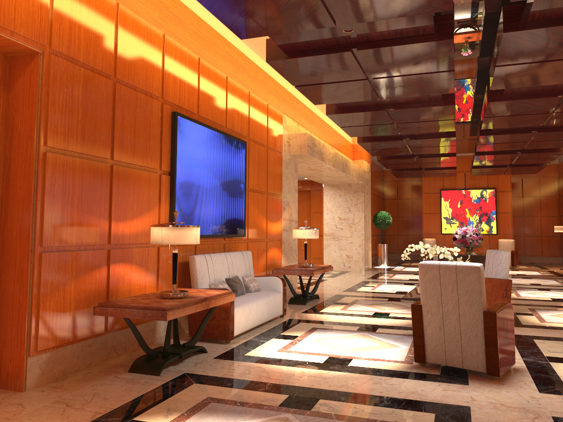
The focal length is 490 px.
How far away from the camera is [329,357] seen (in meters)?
4.73

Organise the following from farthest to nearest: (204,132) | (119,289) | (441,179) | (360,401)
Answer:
(441,179) → (204,132) → (119,289) → (360,401)

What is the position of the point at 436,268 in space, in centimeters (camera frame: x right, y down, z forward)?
(136, 68, 426)

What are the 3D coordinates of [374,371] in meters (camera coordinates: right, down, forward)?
(0.82, 1.58, 4.28)

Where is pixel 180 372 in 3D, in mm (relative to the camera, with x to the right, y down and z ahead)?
(-874, 1562, 4196)

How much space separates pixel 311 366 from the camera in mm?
4423

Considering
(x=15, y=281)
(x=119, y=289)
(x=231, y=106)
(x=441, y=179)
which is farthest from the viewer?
(x=441, y=179)

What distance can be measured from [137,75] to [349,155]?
10634 millimetres

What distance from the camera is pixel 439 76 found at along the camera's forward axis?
21.2 feet

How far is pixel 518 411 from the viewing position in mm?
3327

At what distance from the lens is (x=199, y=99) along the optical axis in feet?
20.4

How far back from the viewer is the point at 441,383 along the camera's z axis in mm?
3949

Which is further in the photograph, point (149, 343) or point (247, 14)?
point (149, 343)

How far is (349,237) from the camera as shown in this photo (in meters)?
15.3

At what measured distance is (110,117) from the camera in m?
4.60

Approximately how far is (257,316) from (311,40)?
3.31 m

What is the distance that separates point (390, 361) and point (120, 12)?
425 cm

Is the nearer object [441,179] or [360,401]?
[360,401]

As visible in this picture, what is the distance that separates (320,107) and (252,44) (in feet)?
13.8

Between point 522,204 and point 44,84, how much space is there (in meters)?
20.0

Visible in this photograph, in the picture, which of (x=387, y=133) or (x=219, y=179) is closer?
(x=219, y=179)

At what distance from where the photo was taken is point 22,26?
3681 mm

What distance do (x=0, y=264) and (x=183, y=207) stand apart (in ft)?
7.11
